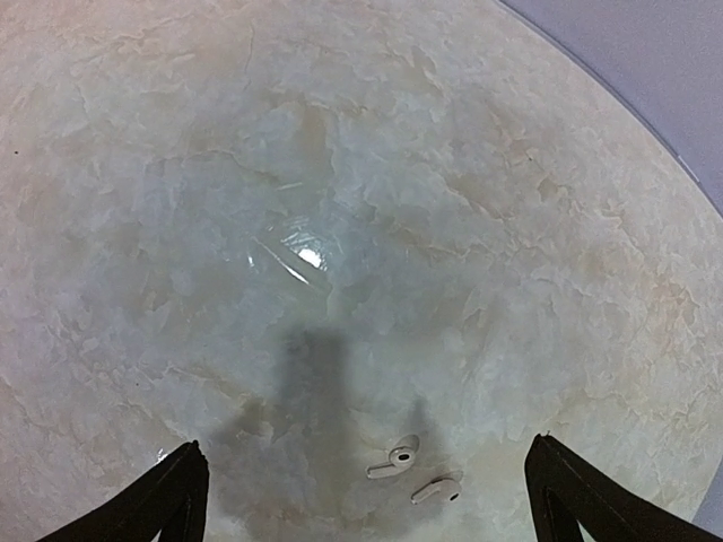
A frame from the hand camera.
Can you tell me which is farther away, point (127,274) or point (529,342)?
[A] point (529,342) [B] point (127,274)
A

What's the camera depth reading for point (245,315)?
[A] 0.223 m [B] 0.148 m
A

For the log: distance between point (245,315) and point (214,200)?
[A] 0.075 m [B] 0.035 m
A

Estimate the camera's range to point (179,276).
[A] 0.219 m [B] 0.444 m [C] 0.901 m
A

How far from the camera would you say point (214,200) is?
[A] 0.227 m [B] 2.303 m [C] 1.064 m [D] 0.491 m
A

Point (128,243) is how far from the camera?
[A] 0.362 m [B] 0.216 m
B

